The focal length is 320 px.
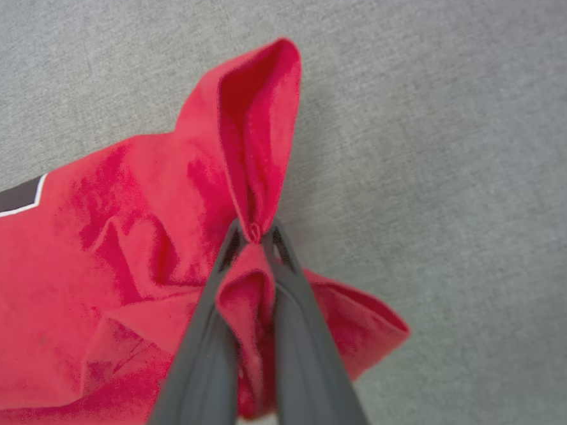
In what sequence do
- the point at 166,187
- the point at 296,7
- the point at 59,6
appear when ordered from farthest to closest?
the point at 59,6
the point at 296,7
the point at 166,187

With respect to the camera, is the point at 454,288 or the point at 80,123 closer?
the point at 454,288

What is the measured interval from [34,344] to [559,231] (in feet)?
0.78

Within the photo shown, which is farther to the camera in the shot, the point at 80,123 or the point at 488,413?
the point at 80,123

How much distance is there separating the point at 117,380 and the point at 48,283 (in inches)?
2.23

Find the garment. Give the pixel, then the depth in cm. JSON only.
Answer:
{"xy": [36, 268], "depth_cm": 13.8}

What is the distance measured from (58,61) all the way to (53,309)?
0.14 meters

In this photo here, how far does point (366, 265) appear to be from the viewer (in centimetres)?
13.7

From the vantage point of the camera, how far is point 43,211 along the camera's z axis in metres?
0.14

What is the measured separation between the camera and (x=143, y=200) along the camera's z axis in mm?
135

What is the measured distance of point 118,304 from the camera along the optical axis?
0.441 feet

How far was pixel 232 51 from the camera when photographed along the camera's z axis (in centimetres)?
14.9

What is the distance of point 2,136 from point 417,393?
0.25 meters

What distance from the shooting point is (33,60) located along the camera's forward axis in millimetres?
167

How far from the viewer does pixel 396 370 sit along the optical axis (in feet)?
0.44

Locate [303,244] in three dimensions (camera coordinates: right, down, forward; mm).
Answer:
(8, 14, 140)

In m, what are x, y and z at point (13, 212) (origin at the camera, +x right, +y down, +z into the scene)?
(-0.135, 0.000, 0.141)

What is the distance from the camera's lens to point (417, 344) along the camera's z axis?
5.29 inches
